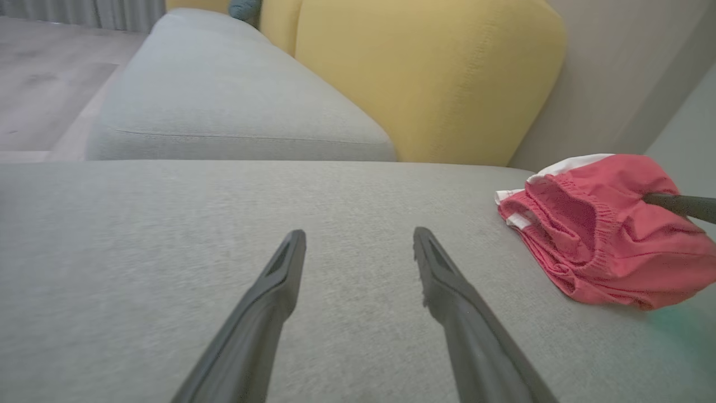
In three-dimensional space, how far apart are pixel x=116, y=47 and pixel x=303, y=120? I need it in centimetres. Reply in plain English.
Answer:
Approximately 248.0 cm.
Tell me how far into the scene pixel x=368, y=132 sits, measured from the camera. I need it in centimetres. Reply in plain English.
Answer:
59.4 cm.
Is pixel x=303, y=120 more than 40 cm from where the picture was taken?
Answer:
yes
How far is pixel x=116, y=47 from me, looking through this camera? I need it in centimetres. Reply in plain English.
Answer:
Roughly 195.0 cm.
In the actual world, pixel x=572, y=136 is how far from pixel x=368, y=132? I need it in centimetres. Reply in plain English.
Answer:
They're about 48.9 cm apart.
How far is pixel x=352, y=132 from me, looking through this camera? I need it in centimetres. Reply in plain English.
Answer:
Somewhere near 56.5 cm.
